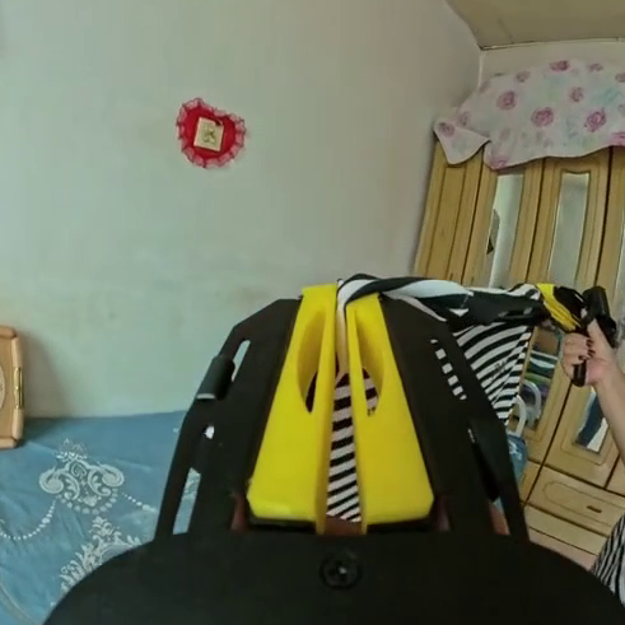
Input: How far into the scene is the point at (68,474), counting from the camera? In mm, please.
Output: 891 mm
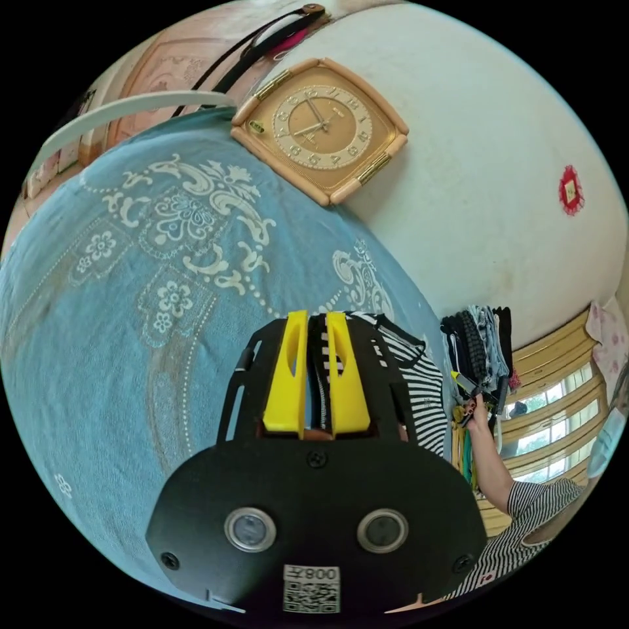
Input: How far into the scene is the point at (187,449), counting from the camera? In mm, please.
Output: 120 mm
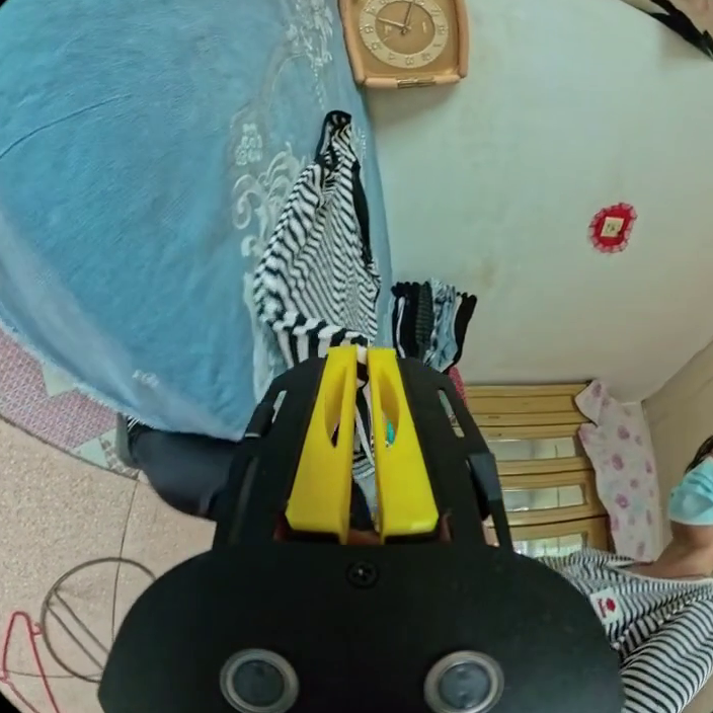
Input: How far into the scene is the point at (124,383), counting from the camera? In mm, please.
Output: 245 mm
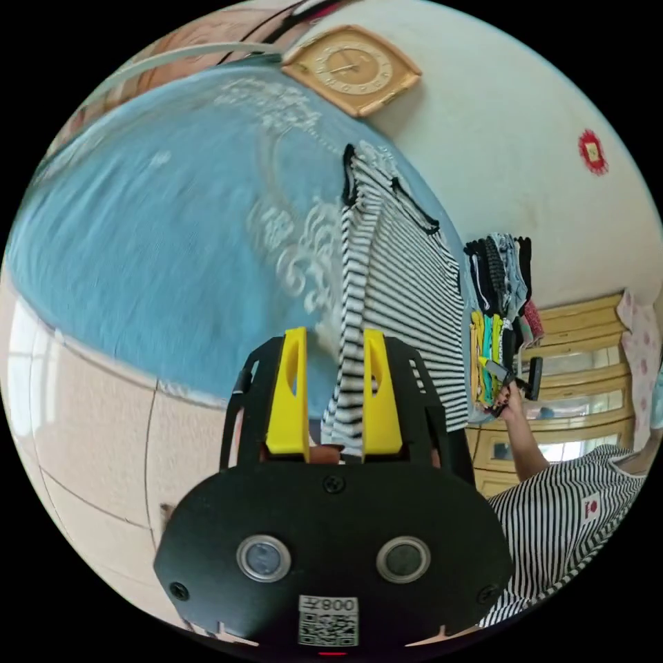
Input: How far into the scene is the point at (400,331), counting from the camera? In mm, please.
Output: 366 mm
